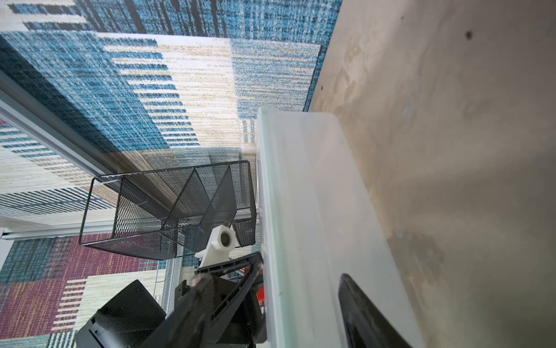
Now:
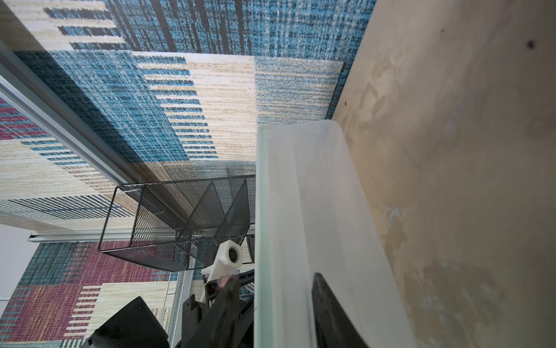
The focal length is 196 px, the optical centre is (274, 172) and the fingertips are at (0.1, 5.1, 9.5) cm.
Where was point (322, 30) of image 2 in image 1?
[298, 11]
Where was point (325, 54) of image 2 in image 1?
[302, 37]
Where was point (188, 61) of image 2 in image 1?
[159, 44]
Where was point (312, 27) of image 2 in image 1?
[287, 8]
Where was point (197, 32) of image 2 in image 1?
[167, 11]
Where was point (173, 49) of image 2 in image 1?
[142, 30]
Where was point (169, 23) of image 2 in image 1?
[135, 1]
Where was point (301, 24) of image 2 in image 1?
[276, 5]
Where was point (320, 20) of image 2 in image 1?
[295, 1]
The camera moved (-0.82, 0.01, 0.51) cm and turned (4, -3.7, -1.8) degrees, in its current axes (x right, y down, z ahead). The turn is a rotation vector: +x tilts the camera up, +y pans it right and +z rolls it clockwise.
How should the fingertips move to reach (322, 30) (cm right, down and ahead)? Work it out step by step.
Match in image 1: (298, 11)
Lens distortion: small
Without the rotation = (298, 11) rotated by (-4, 3.7, 1.8) degrees = (314, 32)
Shift in x = 314 - 322 = -8 px, too small to triangulate
Estimated depth ≈ 21.5 cm
Right of the camera ≈ 5.3 cm
Down from the camera ≈ -14.6 cm
From the fingertips = (right, down, depth) - fingertips = (5.3, -14.6, 21.5) - (0.1, 5.1, 9.5) = (5.2, -19.7, 12.0) cm
Between the fingers? no
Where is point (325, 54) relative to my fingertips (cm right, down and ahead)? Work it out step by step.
Match in image 1: (302, 37)
Lens distortion: small
Without the rotation = (302, 37) rotated by (-4, 3.7, 1.8) degrees = (317, 56)
Shift in x = 317 - 325 = -8 px, too small to triangulate
Estimated depth ≈ 23.6 cm
Right of the camera ≈ 6.1 cm
Down from the camera ≈ -13.3 cm
From the fingertips = (right, down, depth) - fingertips = (6.1, -13.3, 23.6) - (0.1, 5.1, 9.5) = (6.0, -18.4, 14.1) cm
Between the fingers? no
